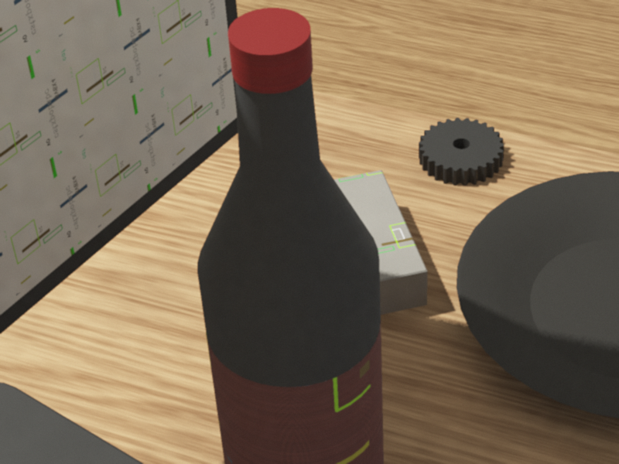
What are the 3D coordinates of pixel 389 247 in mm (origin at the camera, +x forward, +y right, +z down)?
(811, 47, 9)

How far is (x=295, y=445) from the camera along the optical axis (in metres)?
0.601

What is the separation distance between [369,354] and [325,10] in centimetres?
190.5

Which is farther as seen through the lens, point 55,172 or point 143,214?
point 143,214

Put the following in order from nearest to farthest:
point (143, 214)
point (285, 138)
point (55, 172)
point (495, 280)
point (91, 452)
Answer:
point (285, 138), point (55, 172), point (91, 452), point (495, 280), point (143, 214)

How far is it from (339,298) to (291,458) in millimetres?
93

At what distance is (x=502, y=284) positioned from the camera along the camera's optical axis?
81.0cm

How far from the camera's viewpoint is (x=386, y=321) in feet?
2.649

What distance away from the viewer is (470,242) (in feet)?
2.696

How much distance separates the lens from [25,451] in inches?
29.00

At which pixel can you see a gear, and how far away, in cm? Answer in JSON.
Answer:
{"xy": [461, 151], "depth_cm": 89.8}

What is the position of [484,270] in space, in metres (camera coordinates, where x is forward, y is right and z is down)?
(0.812, 0.102, 0.022)

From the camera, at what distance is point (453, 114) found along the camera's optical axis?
2208 millimetres

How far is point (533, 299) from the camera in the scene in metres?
0.809

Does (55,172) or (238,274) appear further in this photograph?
(55,172)

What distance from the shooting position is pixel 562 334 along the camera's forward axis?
788mm

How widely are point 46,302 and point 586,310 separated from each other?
31.8cm

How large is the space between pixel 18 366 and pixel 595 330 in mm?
329
